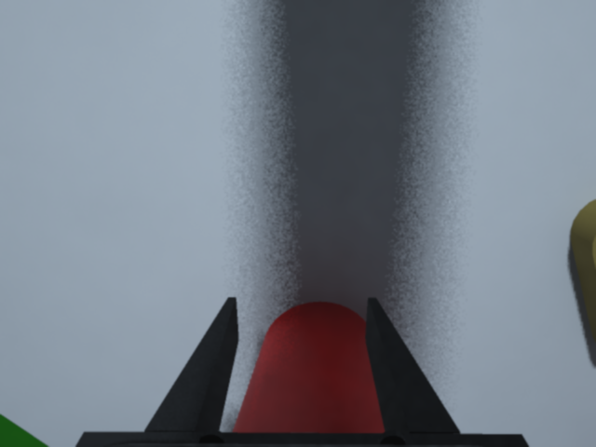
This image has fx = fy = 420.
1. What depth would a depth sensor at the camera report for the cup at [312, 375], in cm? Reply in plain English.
The cup at [312, 375] lies at roughly 15.8 cm from the camera.
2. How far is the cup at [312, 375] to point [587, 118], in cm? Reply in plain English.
The actual distance between the cup at [312, 375] and point [587, 118] is close to 16.7 cm.
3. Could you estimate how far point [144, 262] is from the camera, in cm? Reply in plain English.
The camera is separated from point [144, 262] by 21.3 cm.
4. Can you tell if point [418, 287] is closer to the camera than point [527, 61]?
no
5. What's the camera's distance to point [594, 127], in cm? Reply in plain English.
The camera is separated from point [594, 127] by 19.0 cm.
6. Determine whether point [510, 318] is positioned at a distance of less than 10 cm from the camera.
no
